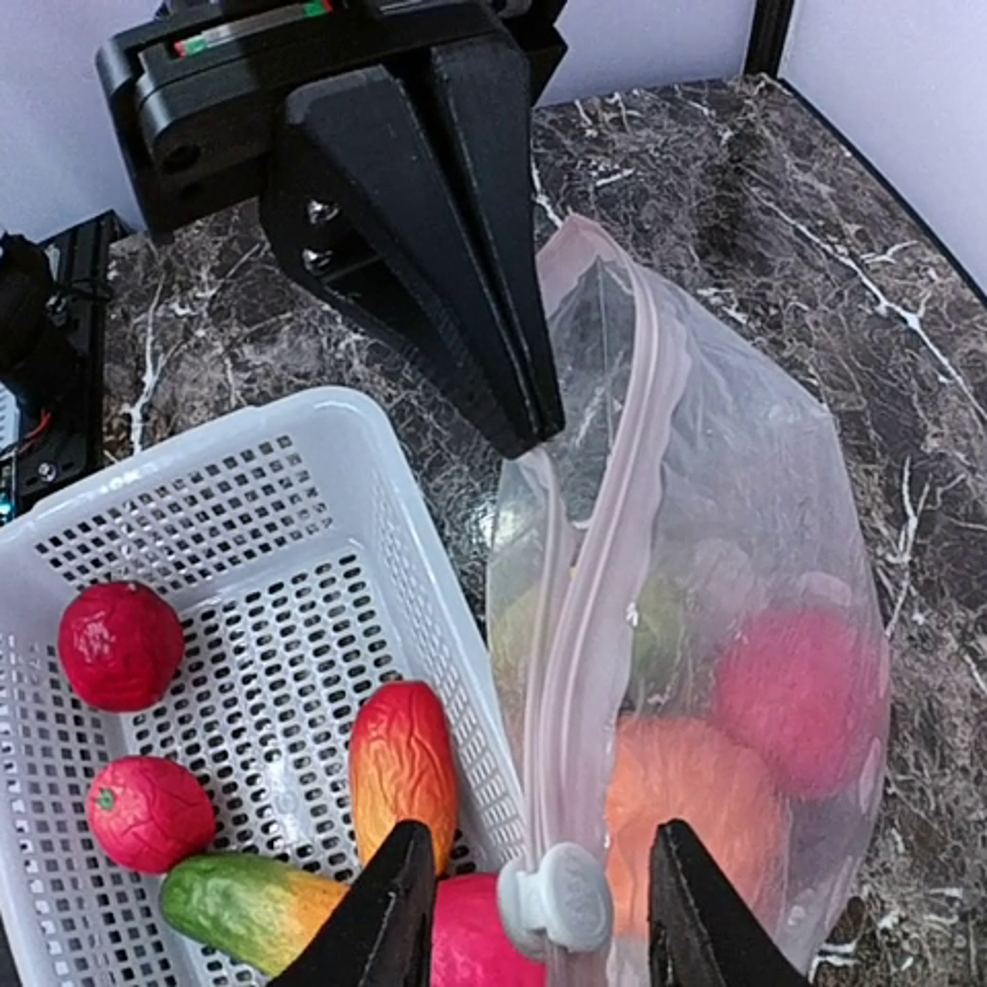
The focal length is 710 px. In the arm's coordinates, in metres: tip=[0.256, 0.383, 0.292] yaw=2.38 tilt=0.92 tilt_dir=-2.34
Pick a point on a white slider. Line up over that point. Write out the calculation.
White slider: pixel (554, 899)
Going straight down, the gripper lands at: (542, 852)
Offset right in the picture ~ 0.001 m
Offset up in the picture ~ -0.006 m
Picture right, in the arm's axes = (cos(yaw), sin(yaw)) = (cos(2.38), sin(2.38)) = (-0.724, 0.690)
Picture up, in the arm's axes = (-sin(yaw), cos(yaw)) = (-0.690, -0.724)
Move = offset right * picture right + offset up * picture up = 0.001 * (-0.724, 0.690) + (-0.006) * (-0.690, -0.724) = (0.003, 0.005) m
New position = tip + move = (0.256, 0.383) + (0.003, 0.005) = (0.259, 0.388) m
Distance to move = sqrt(0.003**2 + 0.005**2) = 0.006 m
Already lined up (within 0.02 m)? 0.006 < 0.02, so yes
